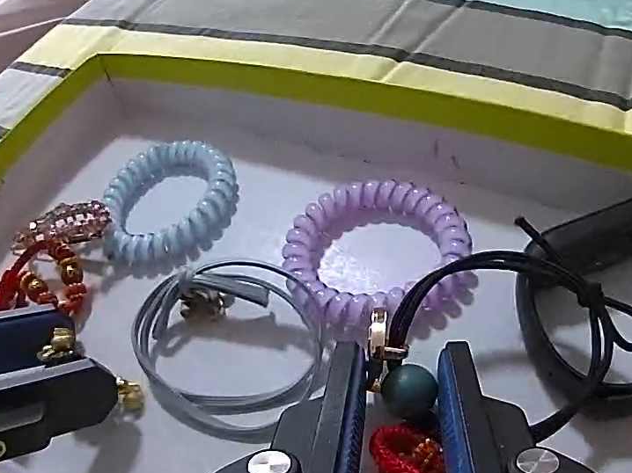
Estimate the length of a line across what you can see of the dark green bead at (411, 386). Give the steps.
Physical size ≈ 1.3 cm
Opposite edges: (400, 419), (419, 365)
Size in the image = √((419 − 400)² + (419 − 365)²) = 57 px
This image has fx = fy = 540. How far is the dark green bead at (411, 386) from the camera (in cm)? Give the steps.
Distance from the camera = focal length × physical size ÷ size in the image = 540 × 1.3 ÷ 57 = 12.3 cm
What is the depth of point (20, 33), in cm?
48.8
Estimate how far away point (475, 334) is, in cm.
14.1
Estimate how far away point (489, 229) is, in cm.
16.0
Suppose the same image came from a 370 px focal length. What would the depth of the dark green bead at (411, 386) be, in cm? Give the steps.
Distance from the camera = focal length × physical size ÷ size in the image = 370 × 1.3 ÷ 57 = 8.4 cm
